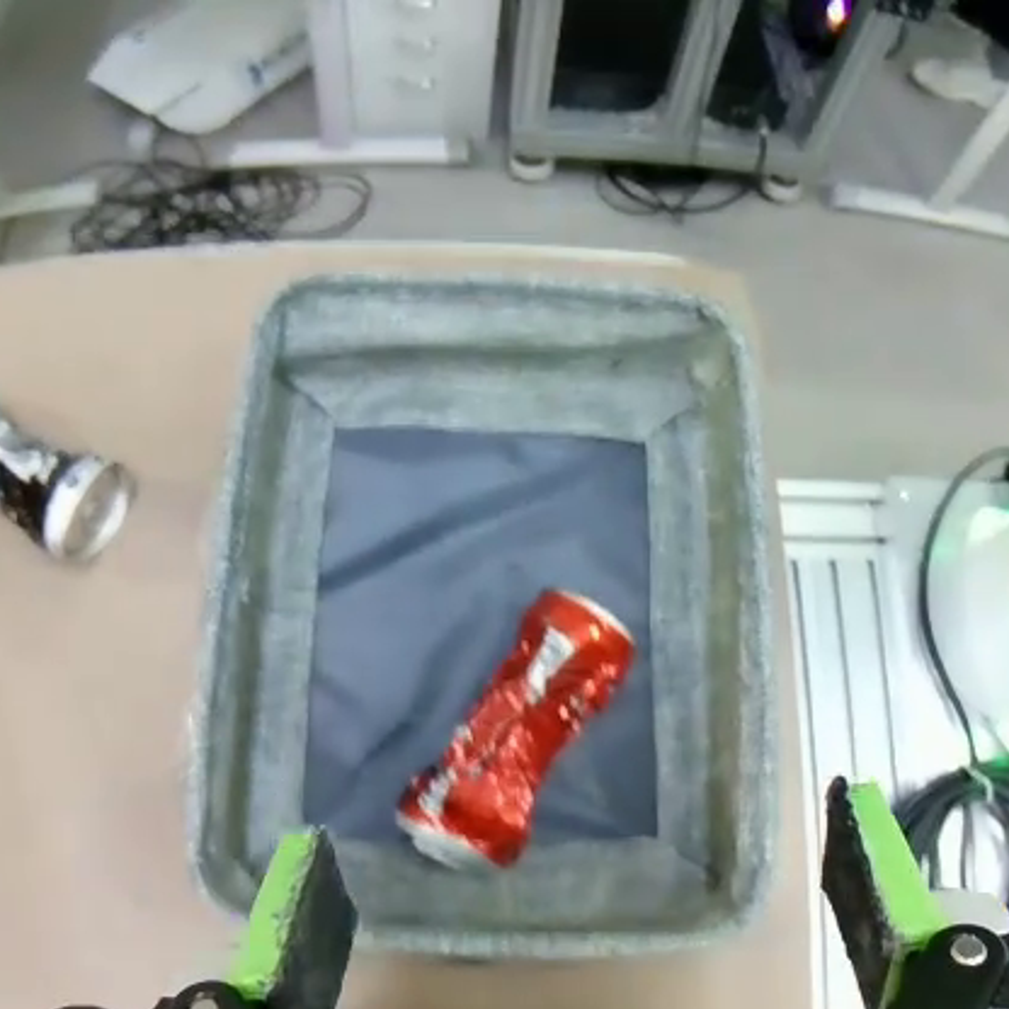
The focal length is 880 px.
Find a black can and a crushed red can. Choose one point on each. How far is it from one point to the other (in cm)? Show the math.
Black can: pixel (20, 469), depth ≈ 36.5 cm
Crushed red can: pixel (520, 731), depth ≈ 36.7 cm
Gap across the image ≈ 26.6 cm
Depth gap = 36.7 − 36.5 = 0.2 cm
Straight-line distance = √(gap across the image² + depth gap²) = √(26.6² + 0.2²) = 26.6 cm
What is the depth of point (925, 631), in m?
0.576
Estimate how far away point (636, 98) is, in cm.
142.7
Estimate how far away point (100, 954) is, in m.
0.356
